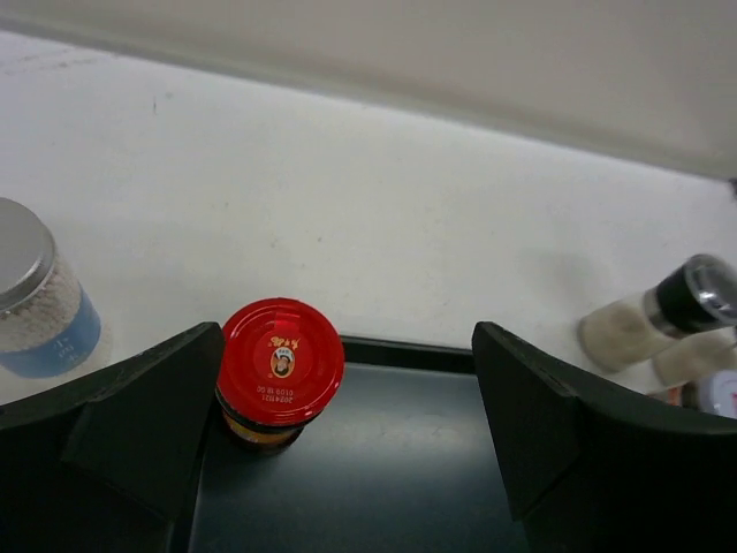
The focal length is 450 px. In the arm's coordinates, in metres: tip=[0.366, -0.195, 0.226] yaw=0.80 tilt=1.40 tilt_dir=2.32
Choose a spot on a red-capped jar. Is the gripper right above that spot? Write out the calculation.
Red-capped jar: pixel (282, 368)
Spot straight below the gripper: (302, 397)
Gap right in the image ~ -0.010 m
Gap up in the image ~ 0.014 m
Image right, in the arm's axes = (cos(yaw), sin(yaw)) = (cos(0.80), sin(0.80)) = (0.697, 0.717)
Image up, in the arm's axes = (-sin(yaw), cos(yaw)) = (-0.717, 0.697)
Move = gap right * image right + gap up * image up = -0.010 * (0.697, 0.717) + 0.014 * (-0.717, 0.697) = (-0.017, 0.003) m
New position = tip + move = (0.366, -0.195) + (-0.017, 0.003) = (0.349, -0.192) m
Length of the move = sqrt((-0.017)**2 + 0.003**2) = 0.017 m
Lined up (within 0.02 m)? 0.017 < 0.02, so yes
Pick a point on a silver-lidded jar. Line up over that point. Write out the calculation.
Silver-lidded jar: pixel (54, 334)
Spot straight below the gripper: (302, 397)
Gap right in the image ~ -0.130 m
Gap up in the image ~ 0.036 m
Image right, in the arm's axes = (cos(yaw), sin(yaw)) = (cos(0.80), sin(0.80)) = (0.697, 0.717)
Image up, in the arm's axes = (-sin(yaw), cos(yaw)) = (-0.717, 0.697)
Move = gap right * image right + gap up * image up = -0.130 * (0.697, 0.717) + 0.036 * (-0.717, 0.697) = (-0.116, -0.068) m
New position = tip + move = (0.366, -0.195) + (-0.116, -0.068) = (0.250, -0.263) m
Length of the move = sqrt((-0.116)**2 + (-0.068)**2) = 0.134 m
Already lined up (within 0.02 m)? 0.134 >= 0.02, so no
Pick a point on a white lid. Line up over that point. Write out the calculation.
White lid: pixel (717, 388)
Spot straight below the gripper: (302, 397)
Gap right in the image ~ 0.334 m
Gap up in the image ~ 0.039 m
Image right, in the arm's axes = (cos(yaw), sin(yaw)) = (cos(0.80), sin(0.80)) = (0.697, 0.717)
Image up, in the arm's axes = (-sin(yaw), cos(yaw)) = (-0.717, 0.697)
Move = gap right * image right + gap up * image up = 0.334 * (0.697, 0.717) + 0.039 * (-0.717, 0.697) = (0.205, 0.267) m
New position = tip + move = (0.366, -0.195) + (0.205, 0.267) = (0.571, 0.072) m
Length of the move = sqrt(0.205**2 + 0.267**2) = 0.337 m
Already lined up (within 0.02 m)? 0.337 >= 0.02, so no
